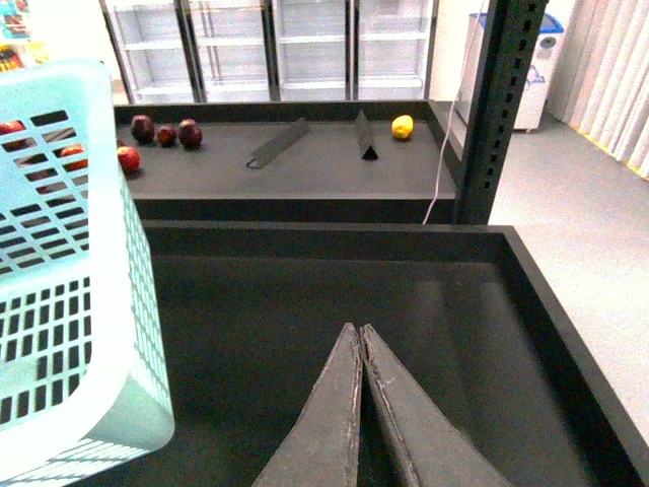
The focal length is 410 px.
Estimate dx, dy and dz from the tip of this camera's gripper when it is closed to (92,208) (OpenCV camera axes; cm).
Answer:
(-13.6, -4.4, 12.1)

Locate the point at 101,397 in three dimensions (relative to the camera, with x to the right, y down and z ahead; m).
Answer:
(-0.090, 0.060, 0.162)

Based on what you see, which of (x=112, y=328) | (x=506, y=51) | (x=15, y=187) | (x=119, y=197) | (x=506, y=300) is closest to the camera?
(x=112, y=328)

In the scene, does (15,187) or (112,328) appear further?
(15,187)

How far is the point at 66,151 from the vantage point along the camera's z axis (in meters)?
0.353

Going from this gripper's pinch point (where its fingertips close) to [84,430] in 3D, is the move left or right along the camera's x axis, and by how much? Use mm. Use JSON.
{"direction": "left", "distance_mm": 100}

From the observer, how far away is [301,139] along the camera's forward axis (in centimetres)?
131.3

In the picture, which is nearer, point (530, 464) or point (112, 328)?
point (112, 328)

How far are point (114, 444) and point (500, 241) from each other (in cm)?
68.7

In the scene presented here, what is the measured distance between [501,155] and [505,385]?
37.4 cm

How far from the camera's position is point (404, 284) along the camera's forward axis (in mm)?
726

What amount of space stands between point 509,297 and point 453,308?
105mm

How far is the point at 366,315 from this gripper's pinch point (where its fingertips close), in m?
0.577

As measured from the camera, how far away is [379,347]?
88 millimetres

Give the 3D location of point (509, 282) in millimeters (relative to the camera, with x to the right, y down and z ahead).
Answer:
(322, 60, 700)

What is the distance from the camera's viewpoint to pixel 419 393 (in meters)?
0.075

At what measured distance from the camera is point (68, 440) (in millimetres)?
151

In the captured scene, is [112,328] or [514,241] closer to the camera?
[112,328]

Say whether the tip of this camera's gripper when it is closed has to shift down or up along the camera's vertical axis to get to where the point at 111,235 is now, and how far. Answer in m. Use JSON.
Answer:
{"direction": "up", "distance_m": 0.029}

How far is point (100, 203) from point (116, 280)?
5.5 cm

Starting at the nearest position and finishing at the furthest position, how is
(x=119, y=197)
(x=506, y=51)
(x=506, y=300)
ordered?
(x=119, y=197), (x=506, y=51), (x=506, y=300)

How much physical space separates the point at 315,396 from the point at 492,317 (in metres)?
0.650

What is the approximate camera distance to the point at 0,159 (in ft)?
1.077

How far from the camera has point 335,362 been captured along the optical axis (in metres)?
0.082

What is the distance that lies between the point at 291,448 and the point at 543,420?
21.93 inches

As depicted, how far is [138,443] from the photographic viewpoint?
0.877ft

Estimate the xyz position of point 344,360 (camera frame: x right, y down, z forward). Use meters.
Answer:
(0.004, 0.023, 0.082)
